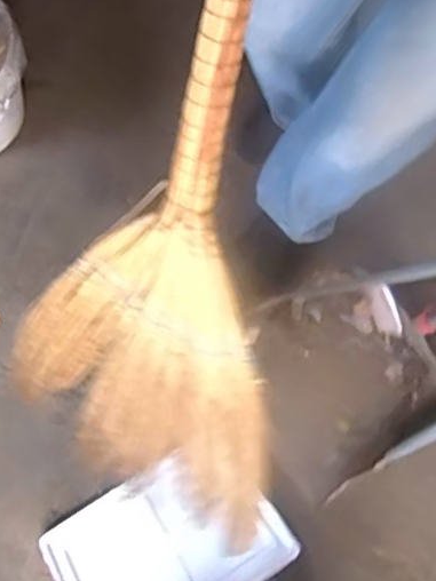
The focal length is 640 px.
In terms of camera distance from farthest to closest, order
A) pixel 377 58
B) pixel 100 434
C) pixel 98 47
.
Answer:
pixel 98 47
pixel 100 434
pixel 377 58

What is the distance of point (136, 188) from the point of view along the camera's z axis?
1.202 meters

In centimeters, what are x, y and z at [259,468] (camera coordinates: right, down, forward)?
(4.1, 19.9, 79.9)

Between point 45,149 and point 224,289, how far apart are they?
669 mm

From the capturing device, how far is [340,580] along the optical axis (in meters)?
1.092

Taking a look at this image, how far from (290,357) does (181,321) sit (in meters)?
0.404

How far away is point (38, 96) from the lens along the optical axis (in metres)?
1.217

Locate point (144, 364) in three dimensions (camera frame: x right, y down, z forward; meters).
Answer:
(-0.093, 0.087, 0.801)

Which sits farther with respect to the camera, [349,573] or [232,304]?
[349,573]

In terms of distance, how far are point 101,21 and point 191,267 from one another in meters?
0.841

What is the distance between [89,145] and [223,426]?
26.49 inches

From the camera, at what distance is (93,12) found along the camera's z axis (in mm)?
1272

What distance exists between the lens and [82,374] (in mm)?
852

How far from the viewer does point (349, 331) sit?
1137 millimetres

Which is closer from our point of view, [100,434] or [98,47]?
[100,434]

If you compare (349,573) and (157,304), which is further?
(349,573)

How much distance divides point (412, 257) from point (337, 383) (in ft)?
1.045

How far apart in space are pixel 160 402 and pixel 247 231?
0.359 meters

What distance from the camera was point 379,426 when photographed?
1.133 m

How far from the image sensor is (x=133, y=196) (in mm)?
1197

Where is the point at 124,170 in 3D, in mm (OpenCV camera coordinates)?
(-182, -232, 1210)

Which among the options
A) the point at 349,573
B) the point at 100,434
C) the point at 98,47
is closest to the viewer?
the point at 100,434

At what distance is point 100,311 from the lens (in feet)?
2.623
